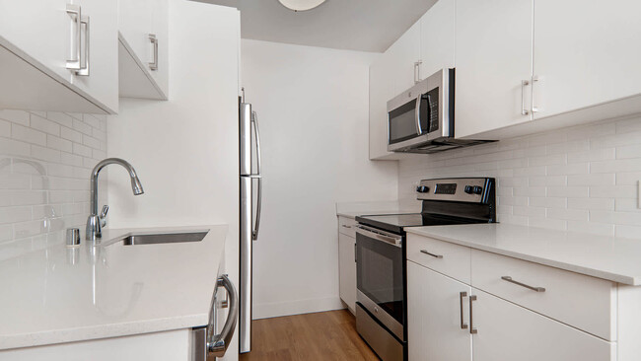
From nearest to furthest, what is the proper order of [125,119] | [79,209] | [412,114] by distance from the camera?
[79,209] < [125,119] < [412,114]

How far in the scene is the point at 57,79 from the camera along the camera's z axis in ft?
2.35

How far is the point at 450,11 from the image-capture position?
6.10ft

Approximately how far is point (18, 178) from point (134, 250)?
426mm

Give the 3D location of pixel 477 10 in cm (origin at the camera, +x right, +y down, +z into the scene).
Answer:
(80, -87, 165)

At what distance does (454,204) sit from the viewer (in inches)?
85.1

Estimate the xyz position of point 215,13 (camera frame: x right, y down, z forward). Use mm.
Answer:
(-600, -955, 1853)

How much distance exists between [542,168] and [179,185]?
1919mm

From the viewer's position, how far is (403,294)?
70.5 inches

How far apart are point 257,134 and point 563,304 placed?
165cm

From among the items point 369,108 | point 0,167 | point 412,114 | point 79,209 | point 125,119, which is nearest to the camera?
point 0,167

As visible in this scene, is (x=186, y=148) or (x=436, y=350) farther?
(x=186, y=148)

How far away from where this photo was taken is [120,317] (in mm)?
549

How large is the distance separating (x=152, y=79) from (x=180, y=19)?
583 millimetres

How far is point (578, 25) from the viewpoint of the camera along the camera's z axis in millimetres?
1184

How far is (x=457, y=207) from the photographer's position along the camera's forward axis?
213 centimetres

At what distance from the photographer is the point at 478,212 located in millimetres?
1961

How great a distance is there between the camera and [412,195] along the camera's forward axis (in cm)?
290

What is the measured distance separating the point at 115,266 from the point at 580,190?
184 centimetres

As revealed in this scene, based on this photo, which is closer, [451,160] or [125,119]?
[125,119]

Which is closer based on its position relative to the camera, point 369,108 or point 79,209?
point 79,209

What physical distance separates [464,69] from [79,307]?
189 centimetres

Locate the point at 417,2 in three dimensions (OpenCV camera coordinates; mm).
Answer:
(689, -1262, 2299)
